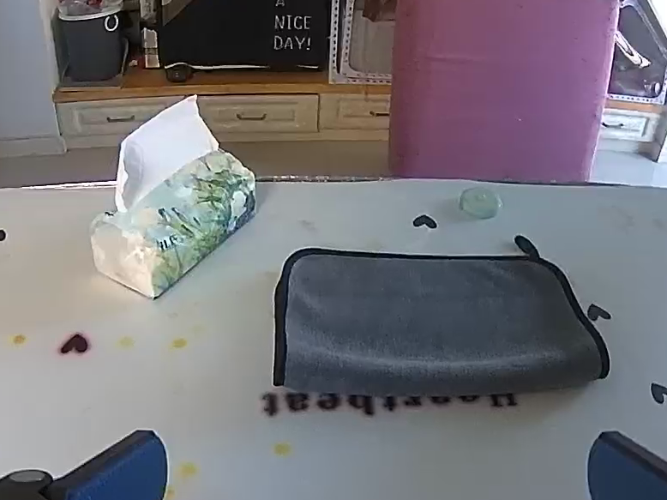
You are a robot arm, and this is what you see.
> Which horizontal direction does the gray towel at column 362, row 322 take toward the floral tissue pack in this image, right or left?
Left
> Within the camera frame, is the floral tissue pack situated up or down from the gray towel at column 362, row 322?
Up
